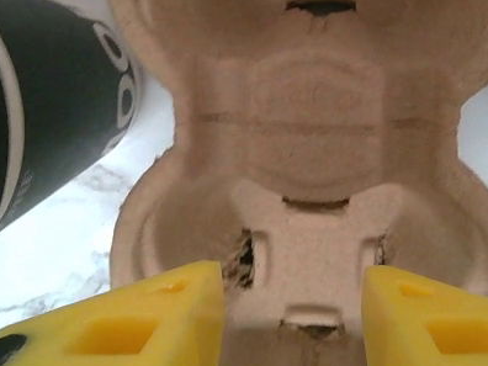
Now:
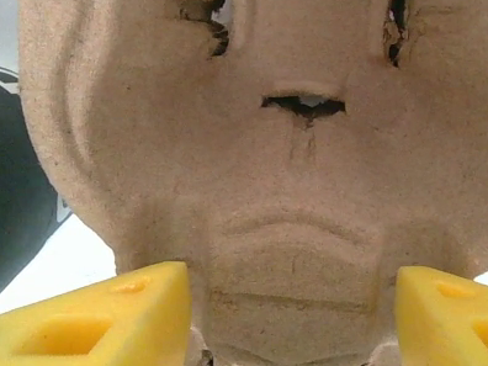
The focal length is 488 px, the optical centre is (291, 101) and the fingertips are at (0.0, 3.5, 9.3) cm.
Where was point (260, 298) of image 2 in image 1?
[288, 125]
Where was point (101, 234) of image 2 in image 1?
[162, 78]
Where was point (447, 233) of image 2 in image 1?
[437, 72]
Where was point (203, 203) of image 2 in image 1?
[241, 59]
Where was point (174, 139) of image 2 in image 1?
[215, 28]
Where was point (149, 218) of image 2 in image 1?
[198, 74]
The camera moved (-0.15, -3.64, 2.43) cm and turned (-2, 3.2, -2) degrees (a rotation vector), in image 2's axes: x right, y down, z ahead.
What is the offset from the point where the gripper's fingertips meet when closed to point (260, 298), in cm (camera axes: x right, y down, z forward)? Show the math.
Match in image 1: (288, 125)
Lens distortion: small
With the camera's turn undone = (288, 125) rotated by (2, -3.2, 2) degrees = (260, 107)
Disparity in y = 107 − 298 = -191 px
Pixels from centre = 107 − 101 = 6 px
Depth = (focal length × move down − pixels from centre × move ahead) / disparity = (488 × (-3.64) − 6 × 2.43) / (-191) = (-1776.32 − 14.58) / (-191) = -1790.9 / (-191) = 9.4 cm
Right of the camera = (x − centre x) × depth / focal length = (260 − 291) × 9.4 / 488 = -0.6 cm
Down from the camera = (y − centre y) × depth / focal length = (298 − 101) × 9.4 / 488 = 3.8 cm
From the fingertips = (right, down, depth) − fingertips = (-0.6, 3.8, 9.4) − (0.0, 3.5, 9.3) = (-0.6, 0.3, 0.1) cm
Between the fingers? yes
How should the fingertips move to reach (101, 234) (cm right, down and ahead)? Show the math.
Match in image 1: (162, 78)
Lens distortion: small
With the camera's turn undone = (162, 78) rotated by (2, -3.2, 2) degrees = (133, 55)
Disparity in y = 55 − 234 = -179 px
Pixels from centre = 55 − 101 = -46 px
Depth = (focal length × move down − pixels from centre × move ahead) / disparity = (488 × (-3.64) − (-46) × 2.43) / (-179) = (-1776.32 − (-111.78)) / (-179) = -1664.54 / (-179) = 9.3 cm
Right of the camera = (x − centre x) × depth / focal length = (101 − 291) × 9.3 / 488 = -3.6 cm
Down from the camera = (y − centre y) × depth / focal length = (234 − 101) × 9.3 / 488 = 2.5 cm
From the fingertips = (right, down, depth) − fingertips = (-3.6, 2.5, 9.3) − (0.0, 3.5, 9.3) = (-3.6, -1.0, 0.0) cm
Between the fingers? maybe
